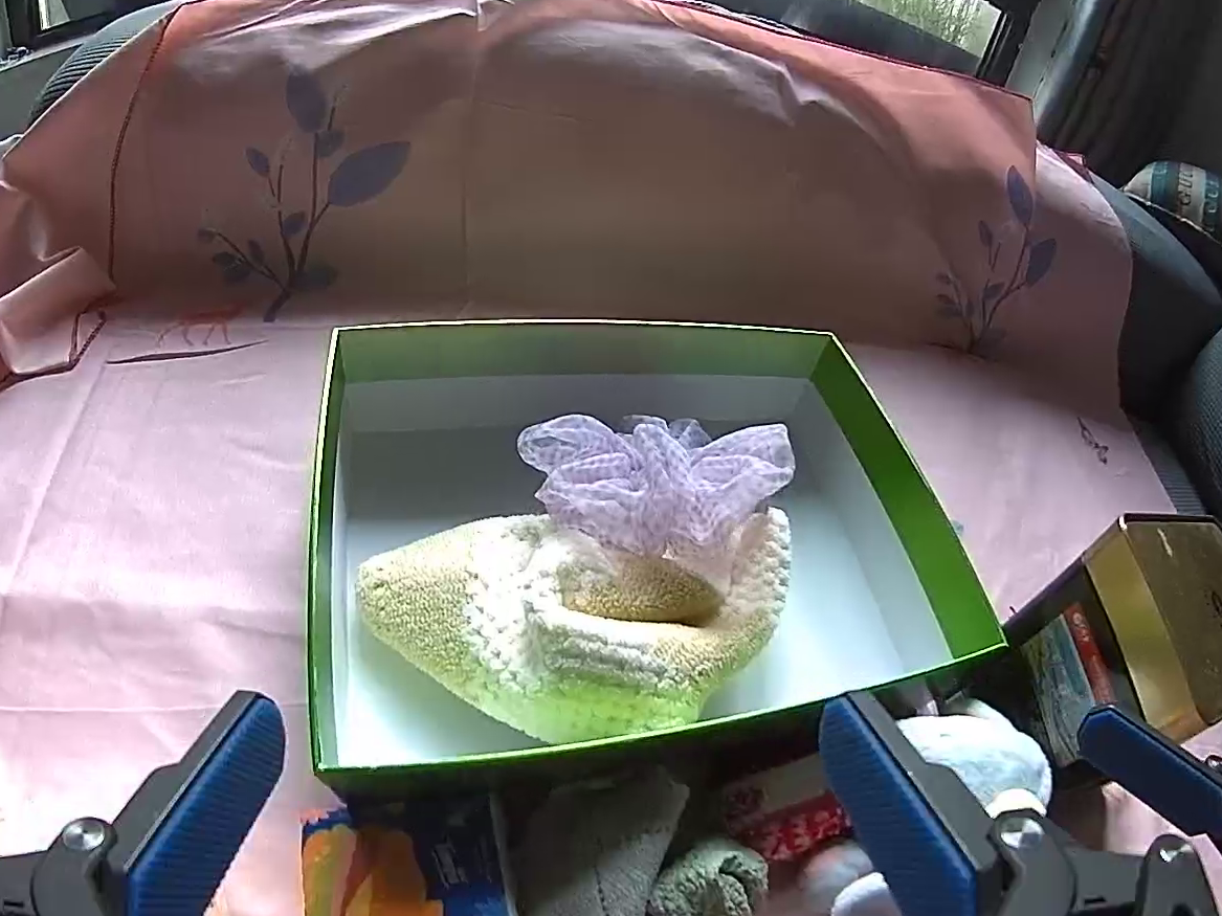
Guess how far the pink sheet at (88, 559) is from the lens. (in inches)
That's 10.0 in.
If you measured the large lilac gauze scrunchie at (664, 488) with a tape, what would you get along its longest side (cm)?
Estimated 8.8 cm.
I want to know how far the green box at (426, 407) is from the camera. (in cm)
About 32.5 cm.
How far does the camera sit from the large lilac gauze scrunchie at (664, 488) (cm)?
I'd estimate 23.8 cm.
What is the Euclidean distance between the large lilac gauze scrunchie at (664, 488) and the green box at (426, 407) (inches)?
~5.8 in
